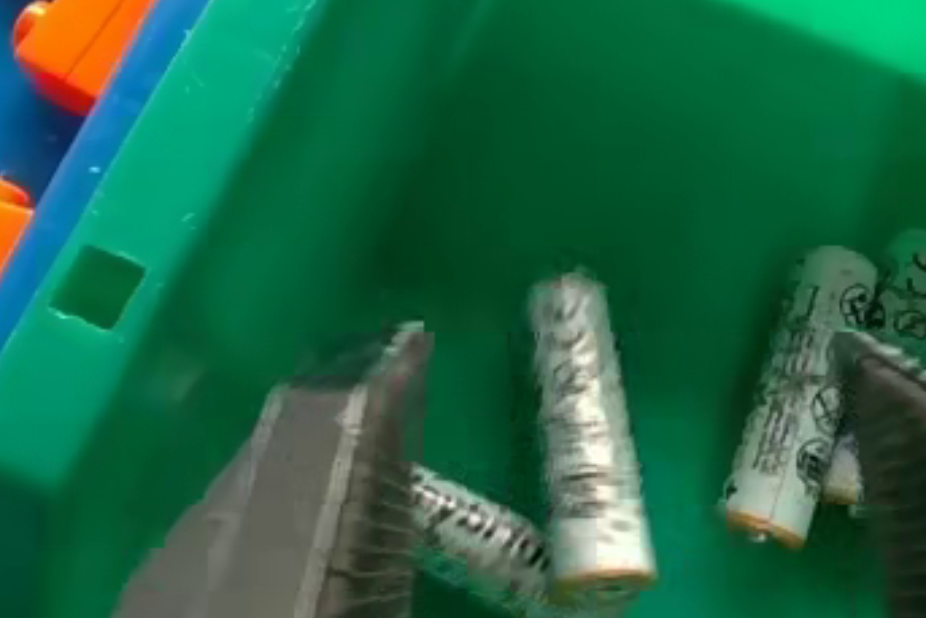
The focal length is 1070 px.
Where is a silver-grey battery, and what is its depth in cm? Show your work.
Location: (484, 546)
Edge pixels: (486, 603), (528, 524)
Span in pixels = sqrt((528 - 486)^2 + (603 - 524)^2) = 89 px
Real span: about 1.3 cm
Depth = focal length * real span / span in pixels = 1070 * 1.3 / 89 = 15.6 cm
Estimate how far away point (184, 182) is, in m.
0.105
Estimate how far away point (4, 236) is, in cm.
16.2
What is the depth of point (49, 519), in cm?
9.5
